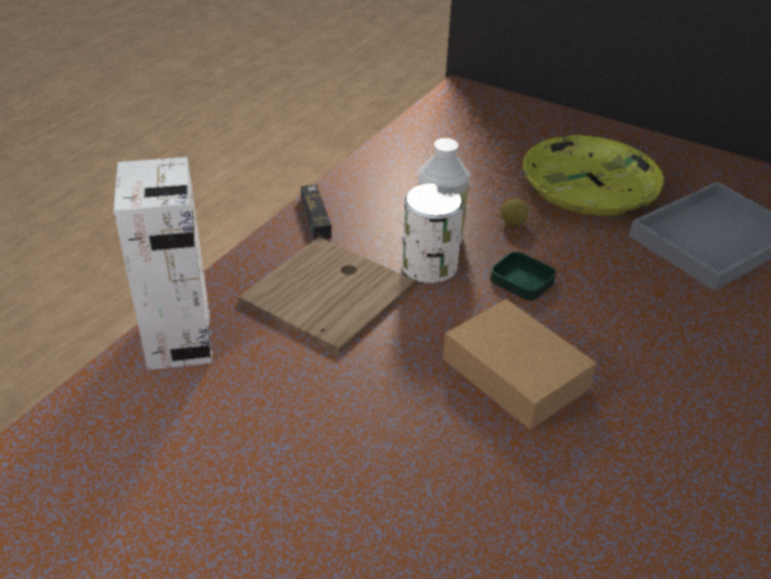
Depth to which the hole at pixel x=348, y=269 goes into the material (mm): 8
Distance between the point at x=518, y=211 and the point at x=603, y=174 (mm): 220
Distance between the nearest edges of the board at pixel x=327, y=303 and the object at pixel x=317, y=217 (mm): 7
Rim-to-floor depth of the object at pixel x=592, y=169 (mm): 26
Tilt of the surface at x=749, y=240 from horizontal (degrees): 0
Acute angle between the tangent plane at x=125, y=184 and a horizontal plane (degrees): 0
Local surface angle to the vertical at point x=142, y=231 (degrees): 0
